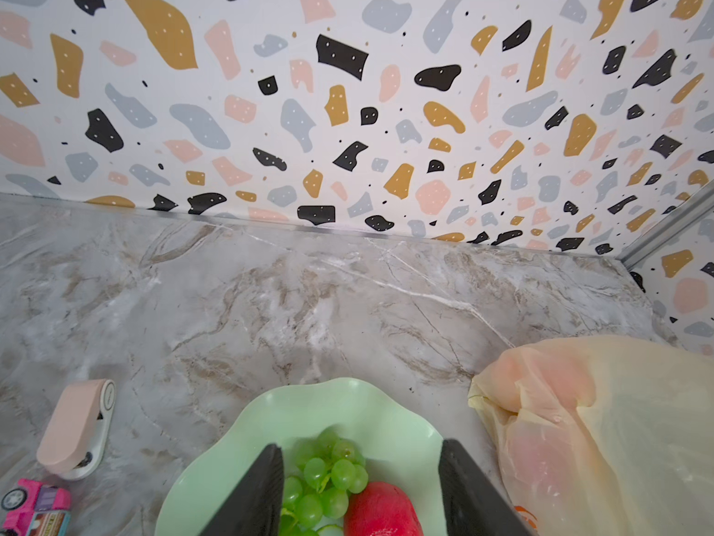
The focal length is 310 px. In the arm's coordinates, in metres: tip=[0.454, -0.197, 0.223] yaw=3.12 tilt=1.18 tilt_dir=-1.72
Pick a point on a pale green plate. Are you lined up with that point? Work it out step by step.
Pale green plate: at (291, 411)
Going straight down, the gripper lands at: (298, 513)
Error right in the image ≈ -0.013 m
Error up in the image ≈ 0.062 m
Image right, in the arm's axes = (cos(yaw), sin(yaw)) = (cos(3.12), sin(3.12)) = (-1.000, 0.022)
Image up, in the arm's axes = (-sin(yaw), cos(yaw)) = (-0.022, -1.000)
Move = error right * image right + error up * image up = -0.013 * (-1.000, 0.022) + 0.062 * (-0.022, -1.000) = (0.012, -0.062) m
Goal = tip + move = (0.454, -0.197) + (0.012, -0.062) = (0.466, -0.259) m
Distance to move = sqrt(0.012^2 + (-0.062)^2) = 0.063 m
Lined up (within 0.02 m)? 0.063 >= 0.02, so no
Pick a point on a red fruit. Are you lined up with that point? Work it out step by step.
Red fruit: at (380, 517)
Going straight down, the gripper lands at: (298, 513)
Error right in the image ≈ 0.058 m
Error up in the image ≈ -0.002 m
Image right, in the arm's axes = (cos(yaw), sin(yaw)) = (cos(3.12), sin(3.12)) = (-1.000, 0.022)
Image up, in the arm's axes = (-sin(yaw), cos(yaw)) = (-0.022, -1.000)
Move = error right * image right + error up * image up = 0.058 * (-1.000, 0.022) + (-0.002) * (-0.022, -1.000) = (-0.058, 0.003) m
Goal = tip + move = (0.454, -0.197) + (-0.058, 0.003) = (0.396, -0.194) m
Distance to move = sqrt((-0.058)^2 + 0.003^2) = 0.058 m
Lined up (within 0.02 m)? 0.058 >= 0.02, so no
